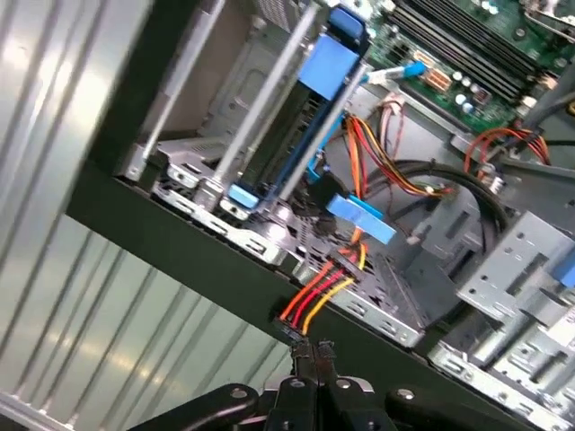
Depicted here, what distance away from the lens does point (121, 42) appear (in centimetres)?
34.0

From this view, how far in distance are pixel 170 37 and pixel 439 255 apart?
0.855 ft

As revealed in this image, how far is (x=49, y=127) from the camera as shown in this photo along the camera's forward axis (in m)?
0.368

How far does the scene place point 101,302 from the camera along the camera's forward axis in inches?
16.43

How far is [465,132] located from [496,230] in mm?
126

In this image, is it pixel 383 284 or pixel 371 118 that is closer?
pixel 383 284

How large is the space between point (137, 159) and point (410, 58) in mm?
240

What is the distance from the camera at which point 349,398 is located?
0.340 feet

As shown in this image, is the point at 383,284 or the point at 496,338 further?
the point at 383,284

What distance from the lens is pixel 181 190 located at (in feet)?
0.668

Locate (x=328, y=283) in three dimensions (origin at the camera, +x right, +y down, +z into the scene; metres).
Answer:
(0.023, 0.035, 0.197)

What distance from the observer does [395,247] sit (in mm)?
365

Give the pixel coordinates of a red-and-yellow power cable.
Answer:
(314, 293)

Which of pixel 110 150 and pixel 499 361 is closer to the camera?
pixel 110 150

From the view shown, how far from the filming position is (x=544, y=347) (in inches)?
8.25

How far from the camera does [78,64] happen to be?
34.9cm

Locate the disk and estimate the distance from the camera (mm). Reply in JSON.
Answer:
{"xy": [315, 77], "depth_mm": 185}

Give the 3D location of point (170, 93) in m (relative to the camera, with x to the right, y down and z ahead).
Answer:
(-0.061, -0.065, 0.184)

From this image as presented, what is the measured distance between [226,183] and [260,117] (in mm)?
42
